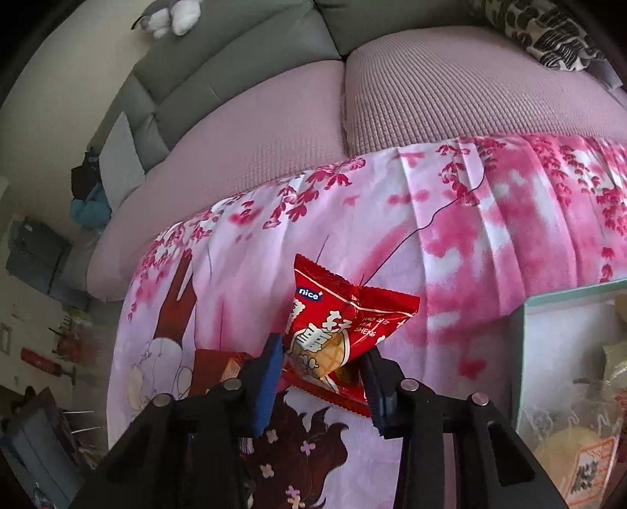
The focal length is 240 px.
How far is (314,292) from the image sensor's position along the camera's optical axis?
112 mm

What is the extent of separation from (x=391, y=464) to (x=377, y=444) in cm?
1.6

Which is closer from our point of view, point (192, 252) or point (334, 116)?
point (192, 252)

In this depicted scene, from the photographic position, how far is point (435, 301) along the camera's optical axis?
128 millimetres

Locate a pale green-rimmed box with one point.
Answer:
(521, 352)

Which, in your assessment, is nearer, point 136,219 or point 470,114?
point 470,114

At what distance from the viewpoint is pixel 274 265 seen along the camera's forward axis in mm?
192

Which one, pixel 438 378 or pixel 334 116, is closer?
pixel 438 378

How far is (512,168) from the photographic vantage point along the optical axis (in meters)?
0.127

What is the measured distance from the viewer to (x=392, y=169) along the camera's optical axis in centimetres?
18.0

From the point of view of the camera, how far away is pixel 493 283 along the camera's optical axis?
114 mm

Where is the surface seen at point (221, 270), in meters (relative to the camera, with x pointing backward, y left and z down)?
(-0.219, 0.093, -0.006)

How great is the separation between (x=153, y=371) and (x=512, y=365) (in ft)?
1.035

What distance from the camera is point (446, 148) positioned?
168 mm

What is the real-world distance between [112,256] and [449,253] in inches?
38.15

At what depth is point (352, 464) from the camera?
4.36 inches

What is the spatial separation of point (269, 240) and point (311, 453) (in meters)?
0.170

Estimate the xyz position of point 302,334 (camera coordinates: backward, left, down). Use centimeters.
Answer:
(-10.6, 0.7, 2.6)
